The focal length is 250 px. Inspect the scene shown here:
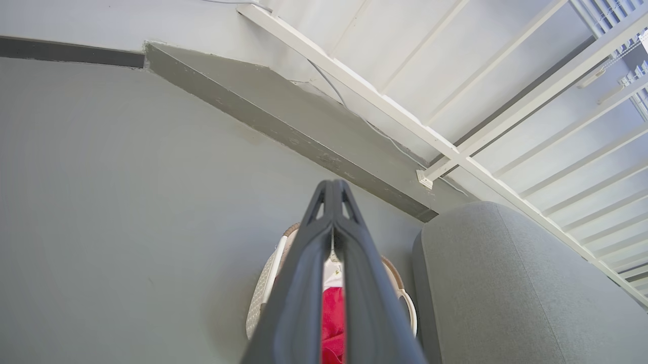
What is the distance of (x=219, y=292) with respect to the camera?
17.47 inches

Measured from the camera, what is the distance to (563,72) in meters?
0.683

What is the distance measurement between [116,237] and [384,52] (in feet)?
2.948

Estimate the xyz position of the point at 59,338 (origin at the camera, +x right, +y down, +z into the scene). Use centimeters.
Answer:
(-34.8, 21.9, 29.9)

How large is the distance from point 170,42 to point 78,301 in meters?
0.598

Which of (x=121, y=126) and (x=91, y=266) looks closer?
(x=91, y=266)

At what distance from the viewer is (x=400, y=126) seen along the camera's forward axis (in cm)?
103.0

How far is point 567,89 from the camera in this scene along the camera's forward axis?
870mm

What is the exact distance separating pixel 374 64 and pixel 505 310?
793 mm

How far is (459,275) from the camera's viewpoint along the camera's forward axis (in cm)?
54.6

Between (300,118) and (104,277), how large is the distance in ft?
1.939

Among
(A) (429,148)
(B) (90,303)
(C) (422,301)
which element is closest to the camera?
(B) (90,303)

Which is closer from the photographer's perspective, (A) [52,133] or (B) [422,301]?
(A) [52,133]

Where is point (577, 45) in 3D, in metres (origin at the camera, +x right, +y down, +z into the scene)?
(0.807, -0.410, 0.732)

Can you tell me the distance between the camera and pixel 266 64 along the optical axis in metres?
0.850

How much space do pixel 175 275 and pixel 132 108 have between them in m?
0.396

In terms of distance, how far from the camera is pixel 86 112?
19.26 inches

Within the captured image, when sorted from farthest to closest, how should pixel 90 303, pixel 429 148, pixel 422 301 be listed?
pixel 429 148
pixel 422 301
pixel 90 303

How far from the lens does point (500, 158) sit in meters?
0.999

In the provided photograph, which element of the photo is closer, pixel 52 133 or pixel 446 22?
pixel 52 133

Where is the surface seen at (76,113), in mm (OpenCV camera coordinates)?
(-498, -123, 476)

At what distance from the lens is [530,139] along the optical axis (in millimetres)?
929

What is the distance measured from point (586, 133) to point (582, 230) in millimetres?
525
